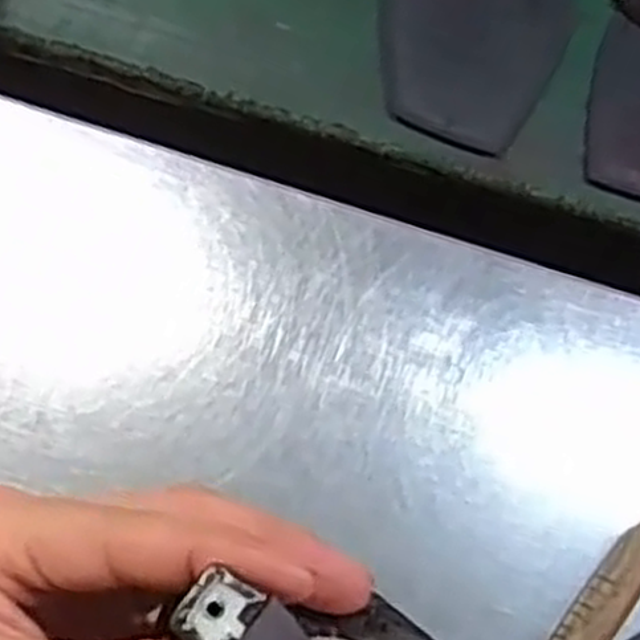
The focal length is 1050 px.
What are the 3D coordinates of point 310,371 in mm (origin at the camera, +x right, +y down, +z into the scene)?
(-4, 20, 408)

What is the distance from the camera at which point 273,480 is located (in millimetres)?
396

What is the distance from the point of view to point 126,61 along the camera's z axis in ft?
1.555

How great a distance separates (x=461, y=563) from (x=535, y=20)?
0.805ft

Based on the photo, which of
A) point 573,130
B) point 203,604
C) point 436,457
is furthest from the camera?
point 573,130

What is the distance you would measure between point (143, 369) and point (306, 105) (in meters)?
0.141

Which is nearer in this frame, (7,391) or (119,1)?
(7,391)

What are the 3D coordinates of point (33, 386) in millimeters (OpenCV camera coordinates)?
(-110, 25, 407)

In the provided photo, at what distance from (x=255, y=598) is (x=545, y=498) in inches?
7.65

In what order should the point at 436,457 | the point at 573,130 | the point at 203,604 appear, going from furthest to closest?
the point at 573,130 > the point at 436,457 > the point at 203,604

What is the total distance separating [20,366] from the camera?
0.410 meters

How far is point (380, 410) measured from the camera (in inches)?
15.88

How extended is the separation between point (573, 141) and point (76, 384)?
233 mm

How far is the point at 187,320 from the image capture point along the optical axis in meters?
0.418

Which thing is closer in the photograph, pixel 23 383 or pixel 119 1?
pixel 23 383

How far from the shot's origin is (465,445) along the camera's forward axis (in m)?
0.398

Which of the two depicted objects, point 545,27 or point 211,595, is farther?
point 545,27

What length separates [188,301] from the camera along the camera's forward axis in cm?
42.0

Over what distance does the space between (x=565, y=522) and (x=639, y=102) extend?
19.4 centimetres

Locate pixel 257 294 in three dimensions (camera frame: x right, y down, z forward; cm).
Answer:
(-2.5, -1.0, 42.1)

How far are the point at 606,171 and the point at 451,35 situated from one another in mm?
94

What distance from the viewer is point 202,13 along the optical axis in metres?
0.482

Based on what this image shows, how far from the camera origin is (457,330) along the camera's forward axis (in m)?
0.414
